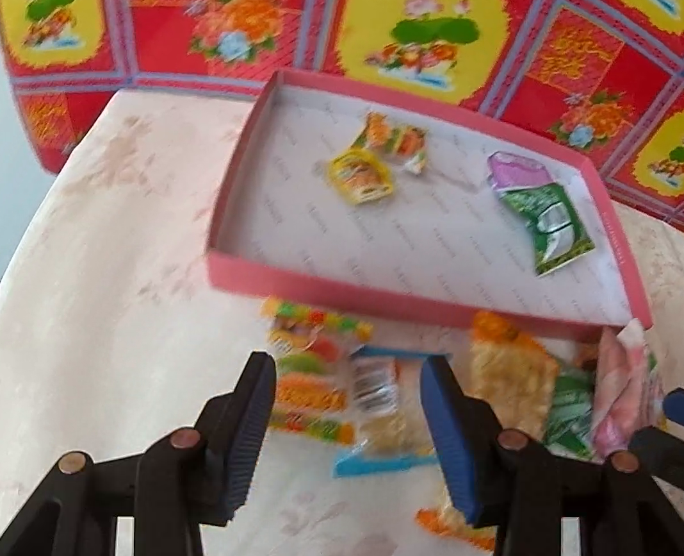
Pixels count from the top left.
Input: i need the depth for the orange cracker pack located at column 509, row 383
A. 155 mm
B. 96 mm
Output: A
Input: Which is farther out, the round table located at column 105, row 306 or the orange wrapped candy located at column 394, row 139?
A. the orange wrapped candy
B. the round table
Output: A
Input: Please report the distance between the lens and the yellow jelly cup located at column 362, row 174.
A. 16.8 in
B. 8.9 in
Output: B
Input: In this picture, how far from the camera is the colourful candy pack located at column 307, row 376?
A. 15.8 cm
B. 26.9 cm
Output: A
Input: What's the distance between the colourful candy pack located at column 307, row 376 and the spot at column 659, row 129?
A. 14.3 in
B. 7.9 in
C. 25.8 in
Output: A
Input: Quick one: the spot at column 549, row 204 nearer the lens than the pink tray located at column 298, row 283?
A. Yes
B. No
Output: B
